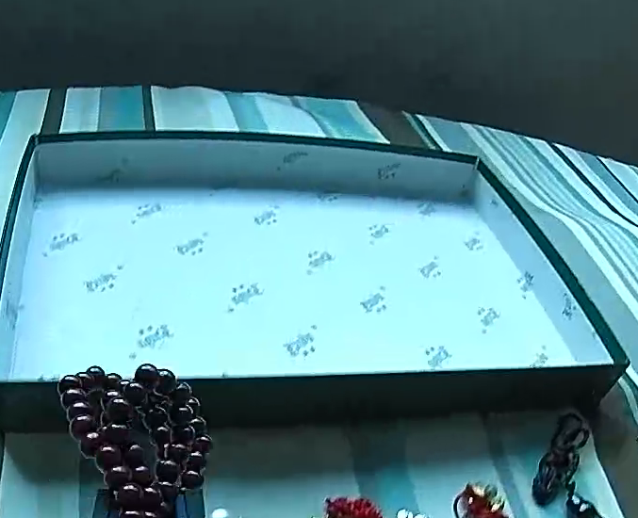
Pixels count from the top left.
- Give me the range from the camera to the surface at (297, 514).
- 21.8 cm, roughly.
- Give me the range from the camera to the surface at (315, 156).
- 41.4 cm, roughly.
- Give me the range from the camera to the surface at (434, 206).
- 44.0 cm, roughly.
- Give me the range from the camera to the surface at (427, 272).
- 37.0 cm, roughly.
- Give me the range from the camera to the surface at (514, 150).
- 64.2 cm, roughly.
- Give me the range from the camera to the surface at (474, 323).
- 34.1 cm, roughly.
